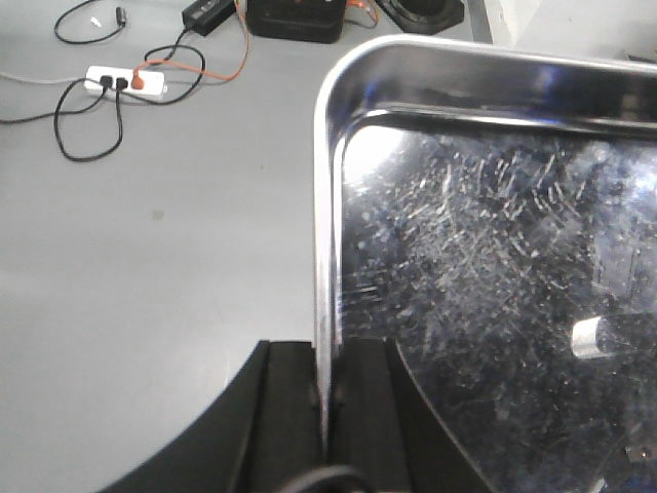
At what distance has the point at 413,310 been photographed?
16.8 cm

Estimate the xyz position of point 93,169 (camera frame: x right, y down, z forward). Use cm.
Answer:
(-61.9, -15.3, 143.0)

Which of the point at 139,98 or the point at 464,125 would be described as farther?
the point at 139,98

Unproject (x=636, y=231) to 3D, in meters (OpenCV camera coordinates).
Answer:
(0.127, 0.003, 0.203)

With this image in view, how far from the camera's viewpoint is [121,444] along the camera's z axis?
3.640 ft

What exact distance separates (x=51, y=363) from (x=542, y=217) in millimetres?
1212

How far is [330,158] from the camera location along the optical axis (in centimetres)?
17.7

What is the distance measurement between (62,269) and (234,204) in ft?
1.52

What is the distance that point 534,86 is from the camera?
0.612ft

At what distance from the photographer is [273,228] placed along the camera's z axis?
4.674ft

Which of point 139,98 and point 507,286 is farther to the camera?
point 139,98

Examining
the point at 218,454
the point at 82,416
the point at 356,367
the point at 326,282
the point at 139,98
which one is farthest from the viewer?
the point at 139,98

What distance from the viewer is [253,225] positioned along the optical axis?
1409 mm

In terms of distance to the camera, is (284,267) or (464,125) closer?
(464,125)

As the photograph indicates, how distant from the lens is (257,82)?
65.17 inches

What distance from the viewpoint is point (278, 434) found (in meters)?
0.09

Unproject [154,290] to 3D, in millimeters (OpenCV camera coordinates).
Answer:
(-399, 162, 1264)

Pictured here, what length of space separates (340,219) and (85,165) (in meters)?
1.42

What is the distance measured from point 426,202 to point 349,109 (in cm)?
4.3

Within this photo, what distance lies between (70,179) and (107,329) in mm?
459

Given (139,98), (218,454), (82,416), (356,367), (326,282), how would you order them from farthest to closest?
(139,98) → (82,416) → (326,282) → (356,367) → (218,454)

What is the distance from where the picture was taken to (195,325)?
1.24m
